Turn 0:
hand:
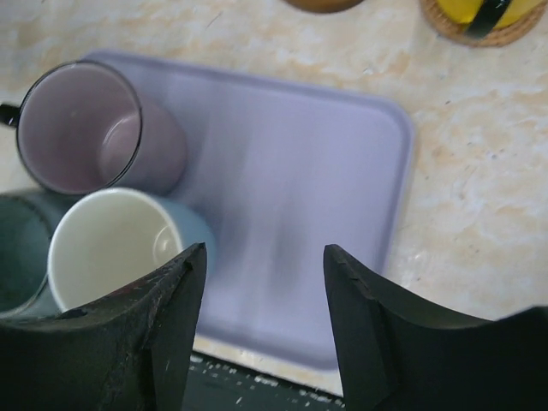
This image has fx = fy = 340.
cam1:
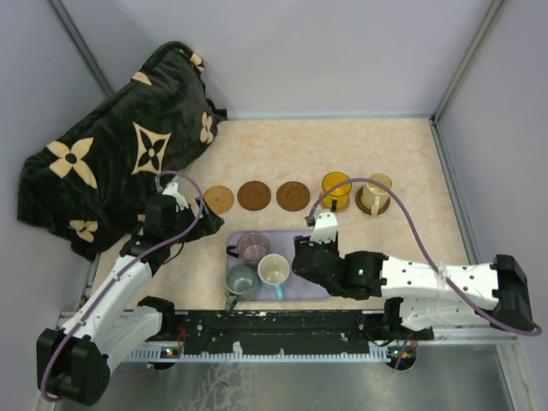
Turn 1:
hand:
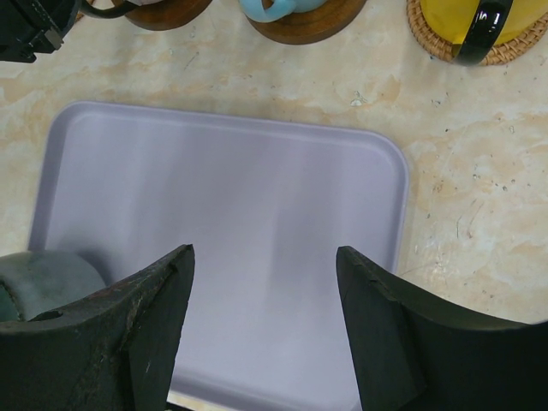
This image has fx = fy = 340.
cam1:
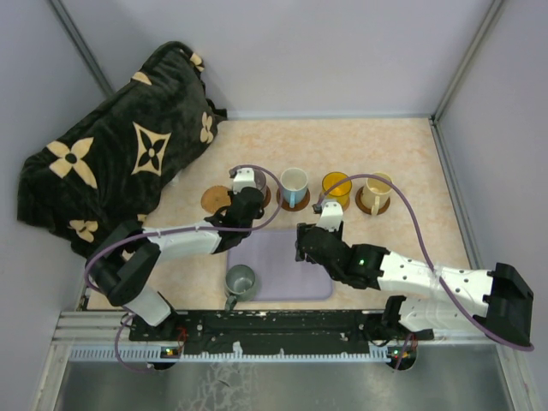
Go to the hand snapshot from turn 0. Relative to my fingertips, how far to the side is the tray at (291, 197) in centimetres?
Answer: 1.9 to the right
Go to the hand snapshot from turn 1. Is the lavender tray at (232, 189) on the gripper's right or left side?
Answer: left
